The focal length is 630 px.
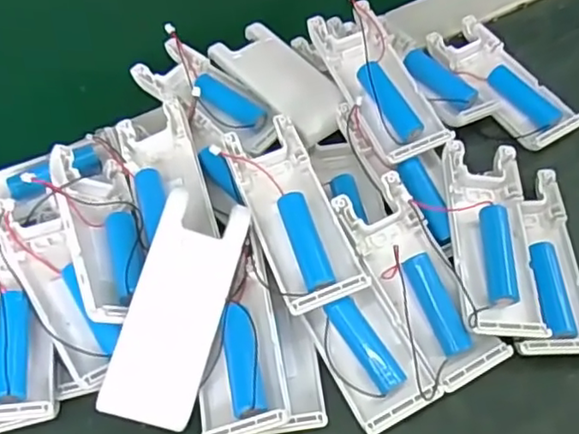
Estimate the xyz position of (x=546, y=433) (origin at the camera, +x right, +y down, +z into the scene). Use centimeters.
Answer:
(11.5, 9.7, 27.9)

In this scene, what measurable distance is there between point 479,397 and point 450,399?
14mm

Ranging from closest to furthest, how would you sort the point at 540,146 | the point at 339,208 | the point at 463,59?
the point at 339,208
the point at 540,146
the point at 463,59

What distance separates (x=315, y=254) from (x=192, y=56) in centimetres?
17.8

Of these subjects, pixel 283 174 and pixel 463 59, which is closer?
pixel 283 174

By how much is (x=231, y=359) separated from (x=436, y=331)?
0.320 feet

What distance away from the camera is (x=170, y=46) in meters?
0.40

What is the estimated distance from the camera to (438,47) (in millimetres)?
399

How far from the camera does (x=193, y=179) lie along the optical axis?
33.2cm

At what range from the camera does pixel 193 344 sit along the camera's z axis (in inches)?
10.95

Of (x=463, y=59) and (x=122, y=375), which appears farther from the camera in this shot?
(x=463, y=59)

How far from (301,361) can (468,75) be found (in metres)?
0.21

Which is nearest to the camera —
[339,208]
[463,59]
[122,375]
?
[122,375]

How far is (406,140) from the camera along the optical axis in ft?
1.11

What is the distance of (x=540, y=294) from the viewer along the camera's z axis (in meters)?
0.30

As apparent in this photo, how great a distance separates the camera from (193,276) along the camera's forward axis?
282 mm

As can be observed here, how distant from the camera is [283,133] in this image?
1.092ft

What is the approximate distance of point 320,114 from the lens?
0.36m

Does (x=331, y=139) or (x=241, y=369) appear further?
(x=331, y=139)

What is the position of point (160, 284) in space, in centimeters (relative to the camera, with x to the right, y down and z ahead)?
(-5.7, 3.0, 27.8)

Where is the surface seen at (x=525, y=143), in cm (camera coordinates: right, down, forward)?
(13.7, -4.3, 36.4)

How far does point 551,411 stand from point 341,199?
13.8cm

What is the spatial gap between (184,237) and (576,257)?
0.20m
